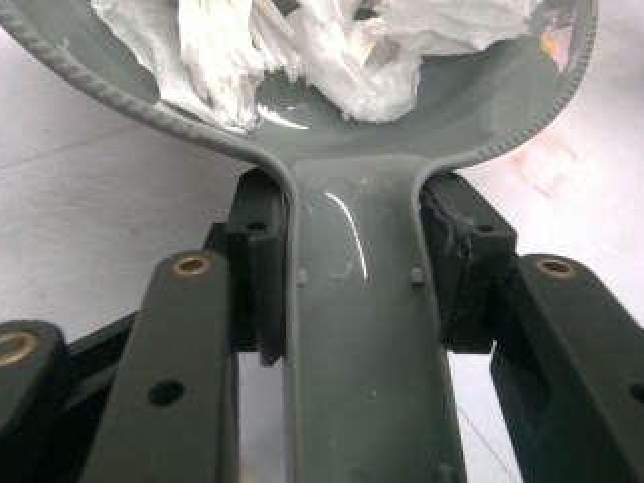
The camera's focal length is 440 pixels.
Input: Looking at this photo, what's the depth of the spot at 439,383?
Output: Around 3.0 in
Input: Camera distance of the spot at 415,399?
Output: Around 3.0 in
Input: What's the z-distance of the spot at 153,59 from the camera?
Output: Around 4.0 in
